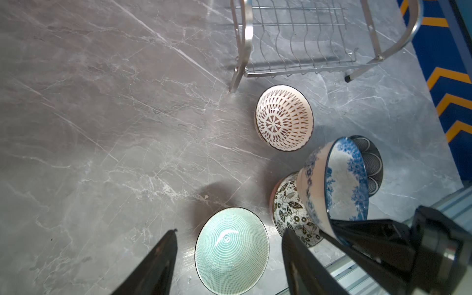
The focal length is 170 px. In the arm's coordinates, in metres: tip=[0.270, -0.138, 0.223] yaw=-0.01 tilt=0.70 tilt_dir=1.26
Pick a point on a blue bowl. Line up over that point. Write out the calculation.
Blue bowl: pixel (342, 178)
Spot straight below the gripper: (202, 198)
Error right in the image: about 0.191 m
Error up in the image: about 0.033 m
Image right, in the arm's axes = (cos(yaw), sin(yaw)) = (cos(-0.01), sin(-0.01)) = (1.000, -0.010)
Image up, in the arm's axes = (-sin(yaw), cos(yaw)) = (0.010, 1.000)
Move = error right * image right + error up * image up = 0.191 * (1.000, -0.010) + 0.033 * (0.010, 1.000) = (0.191, 0.031) m
Target = tip + move = (0.270, -0.138) + (0.191, 0.031) = (0.461, -0.107) m
Distance to move = sqrt(0.191^2 + 0.031^2) = 0.193 m
Already lined up (within 0.02 m)? 0.193 >= 0.02, so no
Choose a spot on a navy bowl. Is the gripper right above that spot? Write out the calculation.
Navy bowl: pixel (371, 163)
Spot straight below the gripper: (202, 198)
Error right in the image: about 0.336 m
Error up in the image: about 0.061 m
Image right, in the arm's axes = (cos(yaw), sin(yaw)) = (cos(-0.01), sin(-0.01)) = (1.000, -0.010)
Image up, in the arm's axes = (-sin(yaw), cos(yaw)) = (0.010, 1.000)
Move = error right * image right + error up * image up = 0.336 * (1.000, -0.010) + 0.061 * (0.010, 1.000) = (0.337, 0.058) m
Target = tip + move = (0.270, -0.138) + (0.337, 0.058) = (0.607, -0.080) m
Distance to move = sqrt(0.337^2 + 0.058^2) = 0.342 m
Lined up (within 0.02 m)? 0.342 >= 0.02, so no
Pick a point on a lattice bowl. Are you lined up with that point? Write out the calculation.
Lattice bowl: pixel (284, 117)
Spot straight below the gripper: (202, 198)
Error right in the image: about 0.160 m
Error up in the image: about 0.150 m
Image right, in the arm's axes = (cos(yaw), sin(yaw)) = (cos(-0.01), sin(-0.01)) = (1.000, -0.010)
Image up, in the arm's axes = (-sin(yaw), cos(yaw)) = (0.010, 1.000)
Move = error right * image right + error up * image up = 0.160 * (1.000, -0.010) + 0.150 * (0.010, 1.000) = (0.162, 0.148) m
Target = tip + move = (0.270, -0.138) + (0.162, 0.148) = (0.432, 0.010) m
Distance to move = sqrt(0.162^2 + 0.148^2) = 0.219 m
Lined up (within 0.02 m)? 0.219 >= 0.02, so no
